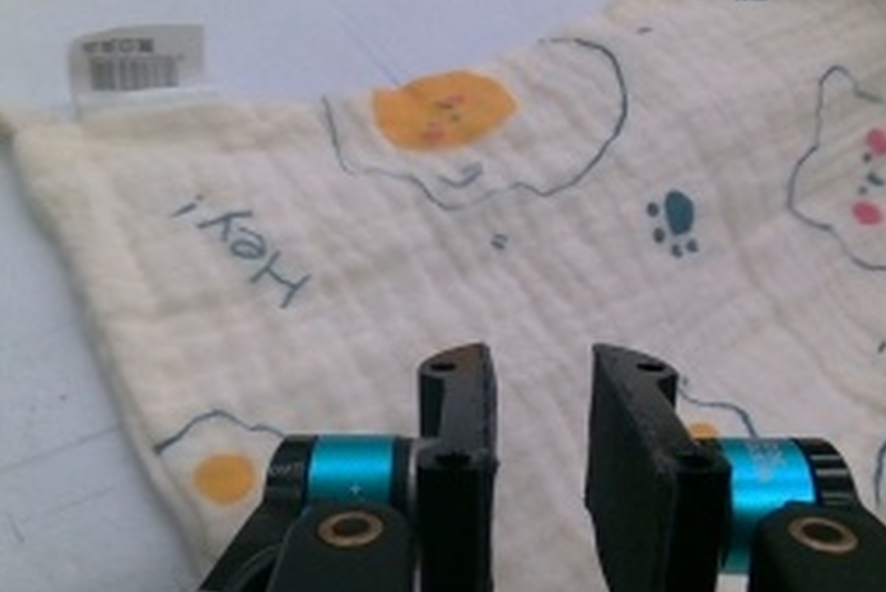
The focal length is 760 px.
- real distance the cloth at (768, 183) to the tag at (127, 61): 6.7in
- camera range to the tag at (127, 61): 7.3in
